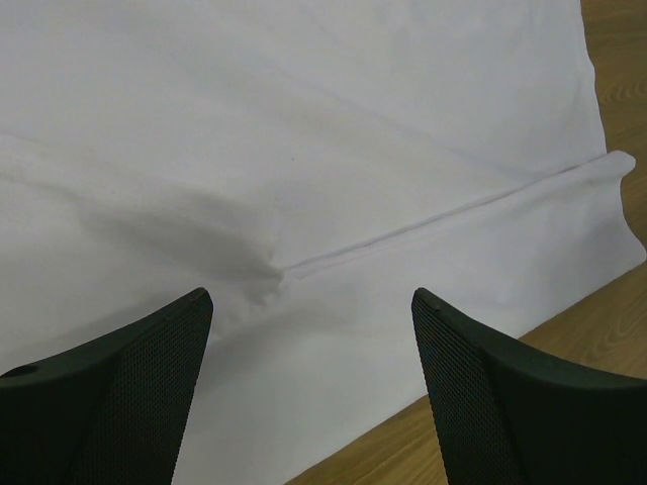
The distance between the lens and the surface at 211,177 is 189 mm.
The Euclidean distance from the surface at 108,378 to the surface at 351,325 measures 156 mm.
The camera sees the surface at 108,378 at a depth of 81 mm.
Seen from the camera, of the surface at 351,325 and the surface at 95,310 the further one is the surface at 351,325.
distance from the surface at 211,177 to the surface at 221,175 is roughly 5 mm
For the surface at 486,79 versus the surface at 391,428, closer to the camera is the surface at 391,428.
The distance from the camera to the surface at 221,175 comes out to 192 mm.
